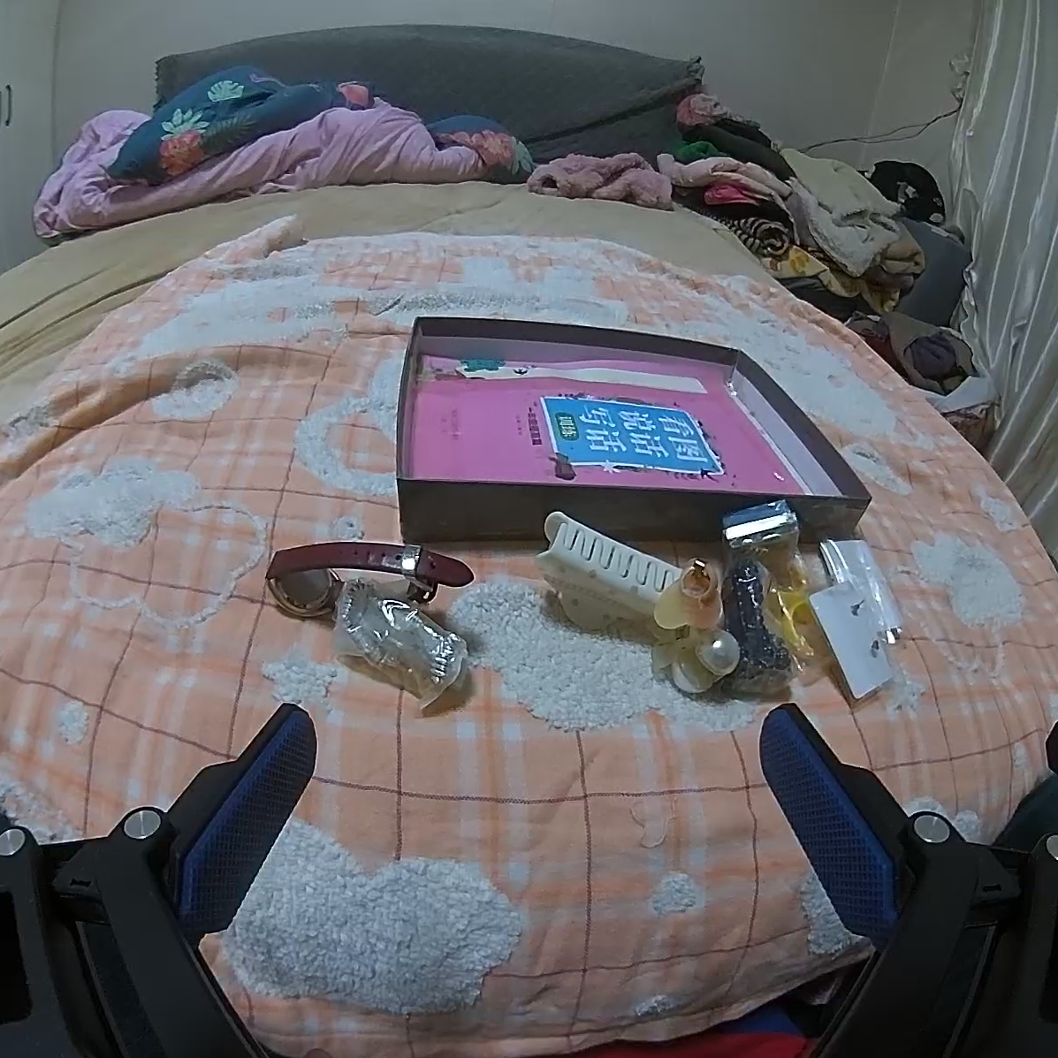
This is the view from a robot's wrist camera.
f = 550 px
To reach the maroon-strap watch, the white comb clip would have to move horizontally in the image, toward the left.
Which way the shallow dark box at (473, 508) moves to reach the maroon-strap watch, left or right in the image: left.
